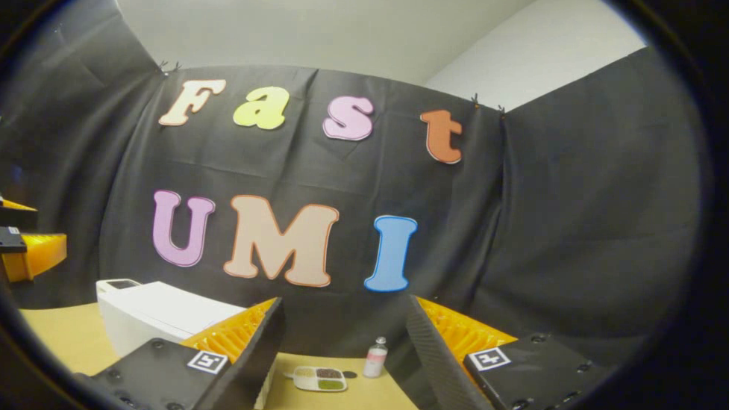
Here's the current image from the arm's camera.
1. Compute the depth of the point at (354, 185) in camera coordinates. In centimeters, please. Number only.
79.9
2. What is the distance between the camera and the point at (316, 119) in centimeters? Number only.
82.4
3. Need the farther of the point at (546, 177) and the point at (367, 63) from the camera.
point at (367, 63)
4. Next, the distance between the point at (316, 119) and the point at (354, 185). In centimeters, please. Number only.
32.3
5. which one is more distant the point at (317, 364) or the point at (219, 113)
point at (219, 113)
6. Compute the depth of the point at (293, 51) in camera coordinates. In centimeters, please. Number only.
156.1
